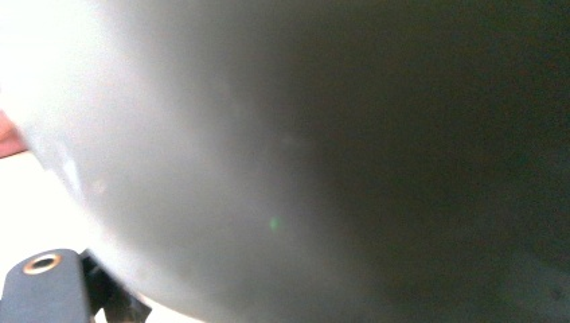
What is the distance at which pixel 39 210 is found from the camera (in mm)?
268

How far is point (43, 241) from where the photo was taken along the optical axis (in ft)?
0.77
